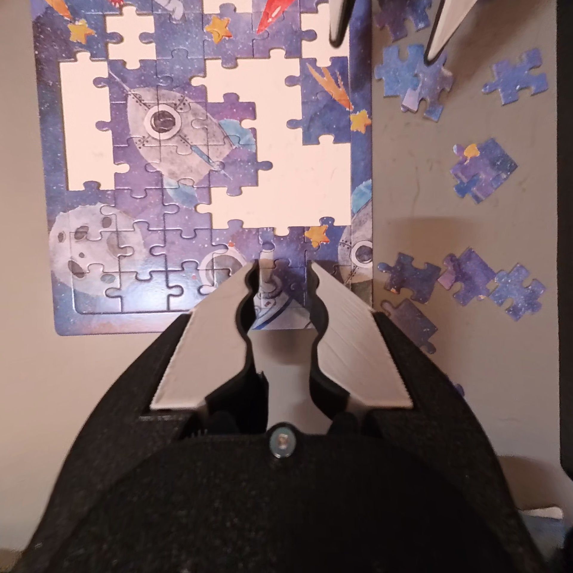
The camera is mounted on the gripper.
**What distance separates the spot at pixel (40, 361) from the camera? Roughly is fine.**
Roughly 16 centimeters.

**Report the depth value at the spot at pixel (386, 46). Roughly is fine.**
Around 16 centimeters.

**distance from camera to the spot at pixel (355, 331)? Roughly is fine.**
It's about 9 centimeters away.

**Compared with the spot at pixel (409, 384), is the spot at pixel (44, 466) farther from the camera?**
yep

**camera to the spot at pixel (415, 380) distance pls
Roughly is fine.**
7 centimeters from the camera.

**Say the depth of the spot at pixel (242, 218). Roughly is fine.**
Somewhere near 16 centimeters.

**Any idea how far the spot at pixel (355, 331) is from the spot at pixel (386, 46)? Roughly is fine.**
Best guess: 19 centimeters.

